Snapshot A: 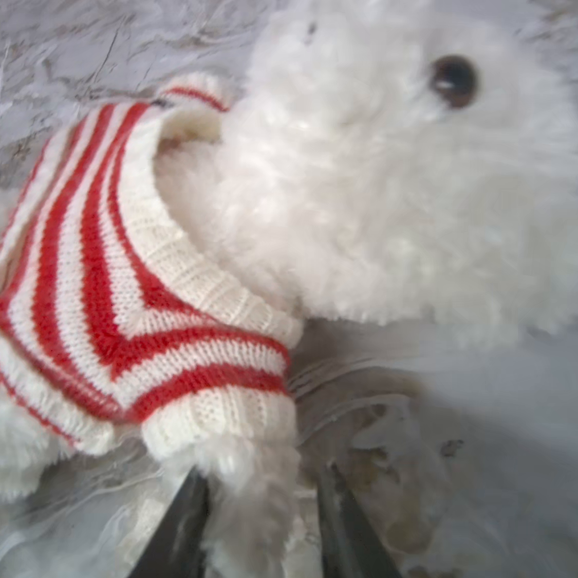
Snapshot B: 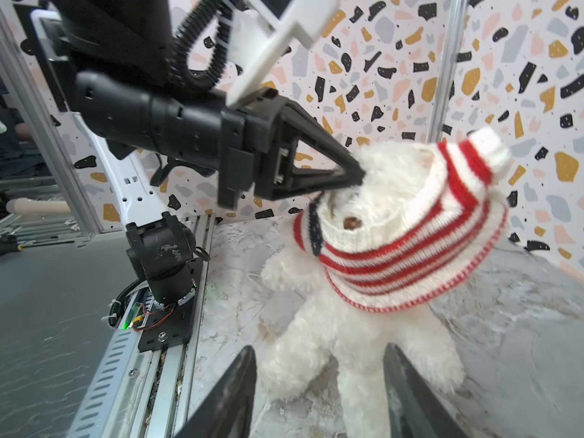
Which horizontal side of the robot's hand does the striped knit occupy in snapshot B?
right

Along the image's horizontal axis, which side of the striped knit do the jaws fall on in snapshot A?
right

